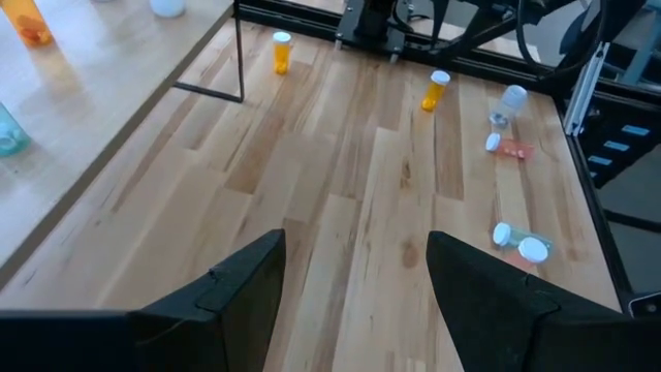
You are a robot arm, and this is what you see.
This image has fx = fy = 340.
1. An arrow drawn on the photo from the white cap @ x=533, y=251 to the orange bottle @ x=31, y=26 points which way horizontally, right or left?
Left.
2. Suppose you trimmed away the right half of the picture. Would most of the white cap @ x=533, y=251 remain?
No.
3. On which side should I place a label so it sits over the orange bottle @ x=31, y=26, right or left?
Left.
